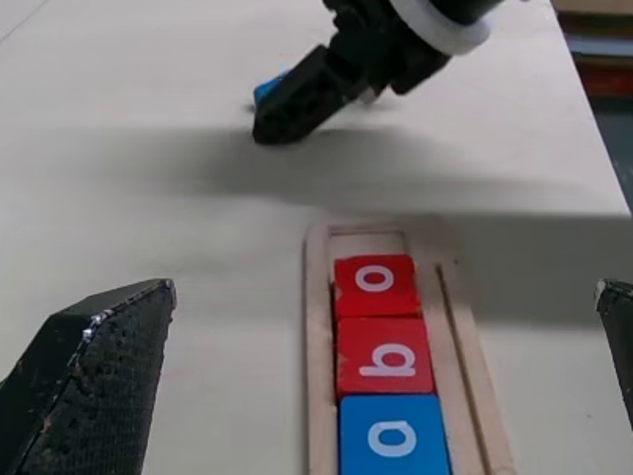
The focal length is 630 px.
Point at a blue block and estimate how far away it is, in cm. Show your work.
Pixel: (395, 452)
Endpoints: (340, 448), (445, 448)
Size in pixels = 445 - 340 = 105 px
Actual size: about 3.1 cm
Distance = focal length * actual size / size in pixels = 630 * 3.1 / 105 = 18.6 cm
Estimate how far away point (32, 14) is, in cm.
46.9
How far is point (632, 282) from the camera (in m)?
0.246
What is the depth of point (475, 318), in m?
0.233
